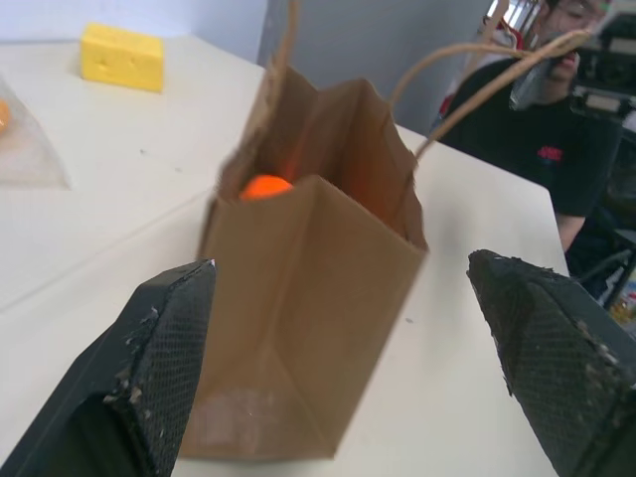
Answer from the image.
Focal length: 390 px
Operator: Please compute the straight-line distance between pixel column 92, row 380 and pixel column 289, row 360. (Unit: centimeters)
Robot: Around 18.1 cm.
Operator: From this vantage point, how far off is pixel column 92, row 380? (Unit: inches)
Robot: Close to 2.2 in.
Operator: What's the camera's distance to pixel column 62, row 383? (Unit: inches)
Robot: Its depth is about 2.3 in.
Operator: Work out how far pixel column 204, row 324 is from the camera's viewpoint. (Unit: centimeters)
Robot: I'd say 9.0 cm.
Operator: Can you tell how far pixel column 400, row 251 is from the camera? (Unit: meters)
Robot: It's about 0.162 m away.
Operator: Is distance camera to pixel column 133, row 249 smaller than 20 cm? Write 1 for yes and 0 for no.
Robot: 0
